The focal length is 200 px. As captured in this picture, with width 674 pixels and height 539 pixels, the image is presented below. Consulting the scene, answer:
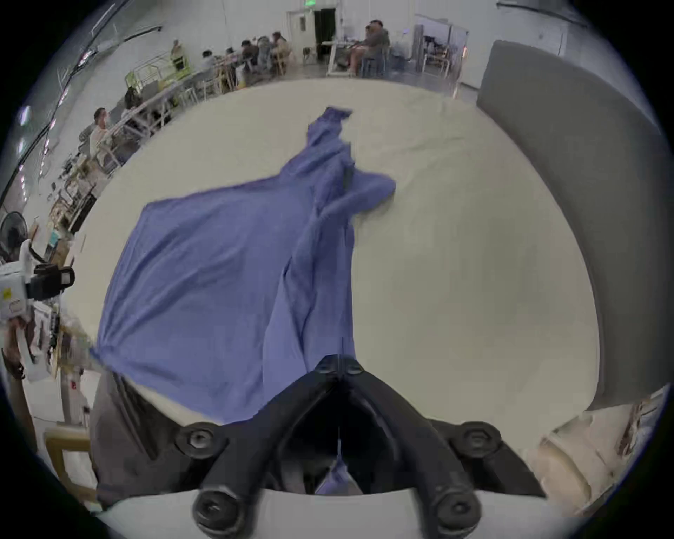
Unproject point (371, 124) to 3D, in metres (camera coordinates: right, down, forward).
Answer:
(0.094, -0.395, 0.446)

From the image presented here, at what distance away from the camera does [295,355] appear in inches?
6.50

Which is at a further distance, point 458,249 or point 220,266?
point 458,249

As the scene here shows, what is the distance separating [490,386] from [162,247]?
0.578 metres

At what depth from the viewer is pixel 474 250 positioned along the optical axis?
0.269 metres

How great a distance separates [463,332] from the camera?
0.216 m

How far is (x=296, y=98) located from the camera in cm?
59.3

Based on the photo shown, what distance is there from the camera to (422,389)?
0.644ft

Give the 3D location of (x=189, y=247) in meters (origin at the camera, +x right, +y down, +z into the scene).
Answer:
(-0.251, -0.038, 0.280)

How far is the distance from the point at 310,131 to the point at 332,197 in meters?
0.268

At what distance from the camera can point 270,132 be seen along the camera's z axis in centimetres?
44.3

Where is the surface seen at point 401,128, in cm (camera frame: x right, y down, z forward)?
(17.8, -38.8, 44.2)

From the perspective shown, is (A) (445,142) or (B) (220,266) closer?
(B) (220,266)

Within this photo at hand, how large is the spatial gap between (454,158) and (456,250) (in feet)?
0.936

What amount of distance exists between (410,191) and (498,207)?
205 mm

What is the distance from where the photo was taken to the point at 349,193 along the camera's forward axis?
0.312m

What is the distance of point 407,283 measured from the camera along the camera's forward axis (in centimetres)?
24.8

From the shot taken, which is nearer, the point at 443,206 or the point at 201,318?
the point at 201,318

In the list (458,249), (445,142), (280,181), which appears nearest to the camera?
(458,249)

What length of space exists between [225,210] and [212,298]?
163mm

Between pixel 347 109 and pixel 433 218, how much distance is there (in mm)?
497

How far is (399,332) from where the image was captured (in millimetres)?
224

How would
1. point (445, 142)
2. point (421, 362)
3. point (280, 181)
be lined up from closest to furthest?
point (421, 362) < point (280, 181) < point (445, 142)
